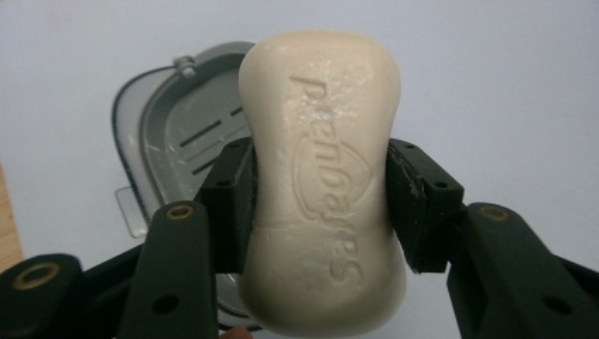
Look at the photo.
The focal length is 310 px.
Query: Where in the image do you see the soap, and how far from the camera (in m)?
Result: column 321, row 181, 0.079 m
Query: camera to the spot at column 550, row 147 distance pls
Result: I'd estimate 0.196 m.
